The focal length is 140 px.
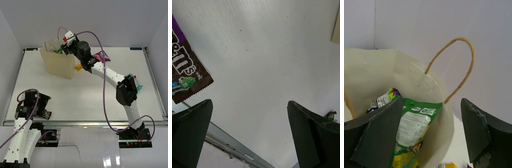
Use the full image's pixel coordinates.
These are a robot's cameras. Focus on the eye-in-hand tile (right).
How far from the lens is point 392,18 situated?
1.759 feet

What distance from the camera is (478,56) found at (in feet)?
1.280

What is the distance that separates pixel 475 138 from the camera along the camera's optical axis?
0.091 m

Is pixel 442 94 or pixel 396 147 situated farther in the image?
pixel 442 94

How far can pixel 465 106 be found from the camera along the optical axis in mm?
121

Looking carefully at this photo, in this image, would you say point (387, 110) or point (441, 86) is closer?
point (387, 110)

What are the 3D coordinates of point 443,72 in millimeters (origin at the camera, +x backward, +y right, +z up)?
(-504, 57, 42)

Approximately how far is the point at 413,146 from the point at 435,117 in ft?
0.210

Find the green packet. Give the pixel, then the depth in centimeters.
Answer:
(413, 127), 22.6 centimeters

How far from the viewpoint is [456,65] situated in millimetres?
454

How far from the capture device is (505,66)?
0.352 meters

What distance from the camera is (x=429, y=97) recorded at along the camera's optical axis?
0.287 m

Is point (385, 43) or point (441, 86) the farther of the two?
point (385, 43)

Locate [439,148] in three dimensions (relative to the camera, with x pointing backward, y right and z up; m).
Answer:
(-0.223, 0.019, -0.106)

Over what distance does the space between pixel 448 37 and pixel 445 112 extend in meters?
0.275

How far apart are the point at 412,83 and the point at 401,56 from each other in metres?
0.063

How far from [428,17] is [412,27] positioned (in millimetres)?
81

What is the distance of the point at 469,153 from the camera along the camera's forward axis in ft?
0.347
